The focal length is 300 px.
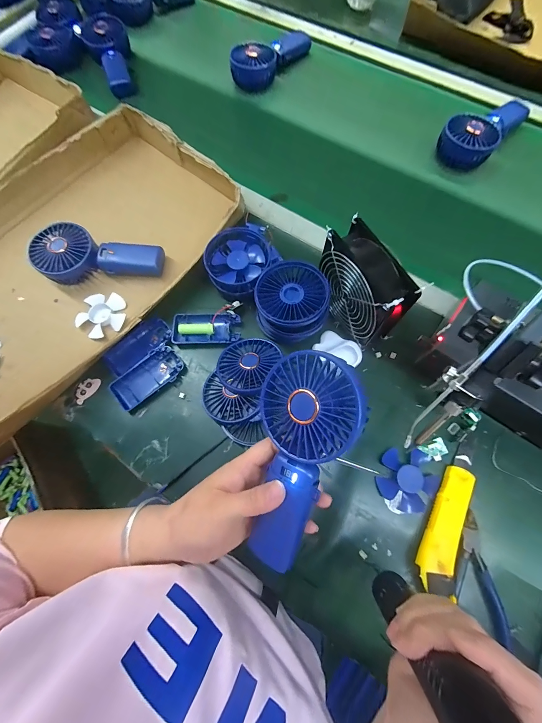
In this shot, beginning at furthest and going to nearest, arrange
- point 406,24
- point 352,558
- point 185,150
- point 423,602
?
1. point 406,24
2. point 185,150
3. point 352,558
4. point 423,602

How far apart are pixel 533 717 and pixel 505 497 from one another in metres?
0.250

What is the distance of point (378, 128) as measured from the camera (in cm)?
57.2

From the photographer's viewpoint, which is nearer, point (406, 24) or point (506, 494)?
point (506, 494)

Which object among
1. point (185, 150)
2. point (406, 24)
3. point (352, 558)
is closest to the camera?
point (352, 558)

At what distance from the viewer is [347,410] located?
8.67 inches

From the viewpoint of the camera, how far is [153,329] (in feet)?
1.425

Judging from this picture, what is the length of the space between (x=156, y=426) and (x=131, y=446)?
3.8 centimetres

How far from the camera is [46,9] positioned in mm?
636

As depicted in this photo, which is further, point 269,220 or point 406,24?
point 406,24

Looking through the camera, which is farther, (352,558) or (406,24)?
(406,24)

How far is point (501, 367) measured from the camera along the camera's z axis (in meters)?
0.227

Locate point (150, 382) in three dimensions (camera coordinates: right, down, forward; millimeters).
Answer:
(-164, 28, 412)

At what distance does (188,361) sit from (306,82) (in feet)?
1.993

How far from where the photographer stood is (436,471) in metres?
0.360

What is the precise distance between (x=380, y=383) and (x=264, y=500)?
23.5 centimetres

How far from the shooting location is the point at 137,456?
0.385 meters

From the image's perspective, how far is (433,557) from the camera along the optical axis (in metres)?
0.320

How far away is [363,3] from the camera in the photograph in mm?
643

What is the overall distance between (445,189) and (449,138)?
72 mm

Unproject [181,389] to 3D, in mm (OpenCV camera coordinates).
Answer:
(-121, 38, 413)

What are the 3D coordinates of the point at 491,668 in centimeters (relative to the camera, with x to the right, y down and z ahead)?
(12.3, 17.2, 17.0)

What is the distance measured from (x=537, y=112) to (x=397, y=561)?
0.765 metres
